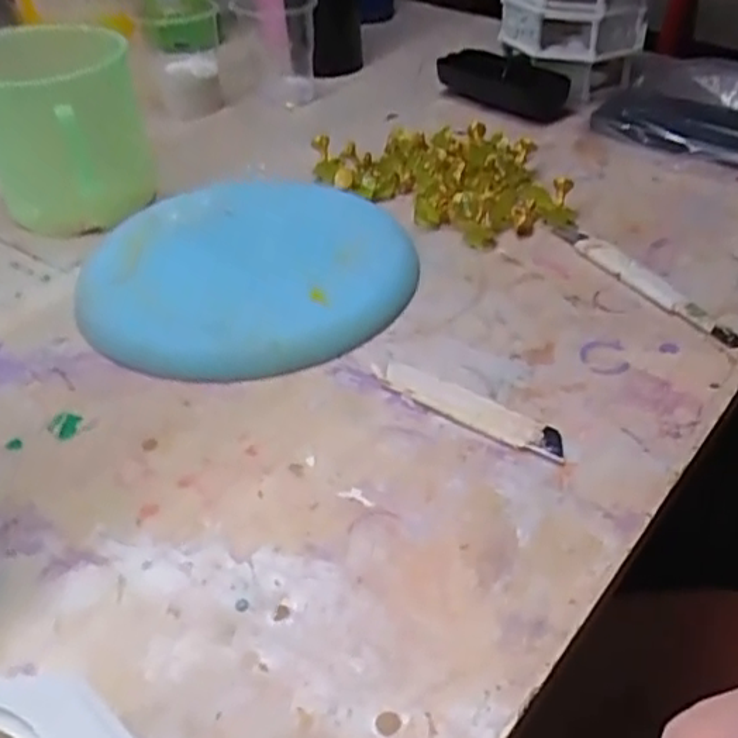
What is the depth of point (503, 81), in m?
0.642
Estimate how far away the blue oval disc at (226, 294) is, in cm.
43.6
